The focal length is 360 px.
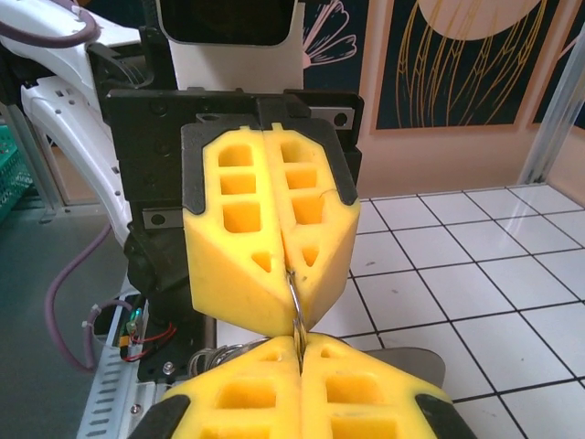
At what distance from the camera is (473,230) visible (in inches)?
24.78

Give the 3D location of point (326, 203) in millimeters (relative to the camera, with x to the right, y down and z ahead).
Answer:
(10, -6, 104)

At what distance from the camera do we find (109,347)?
1.412 ft

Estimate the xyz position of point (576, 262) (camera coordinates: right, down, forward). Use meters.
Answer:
(0.448, 0.062, 0.563)

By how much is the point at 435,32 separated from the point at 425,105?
5.11 inches

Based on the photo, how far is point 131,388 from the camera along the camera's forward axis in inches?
15.30

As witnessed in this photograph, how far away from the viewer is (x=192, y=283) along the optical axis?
103mm

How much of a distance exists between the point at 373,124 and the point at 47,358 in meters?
0.640

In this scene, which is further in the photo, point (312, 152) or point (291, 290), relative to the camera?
point (312, 152)

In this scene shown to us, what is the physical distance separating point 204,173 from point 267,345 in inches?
1.99

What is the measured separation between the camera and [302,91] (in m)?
0.151

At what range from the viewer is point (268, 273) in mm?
88

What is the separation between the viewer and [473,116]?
738mm

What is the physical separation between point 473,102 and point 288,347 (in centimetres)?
78.5

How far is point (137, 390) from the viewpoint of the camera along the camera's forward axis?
387 mm

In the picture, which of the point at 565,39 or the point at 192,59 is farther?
the point at 565,39

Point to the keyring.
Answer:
[296, 301]
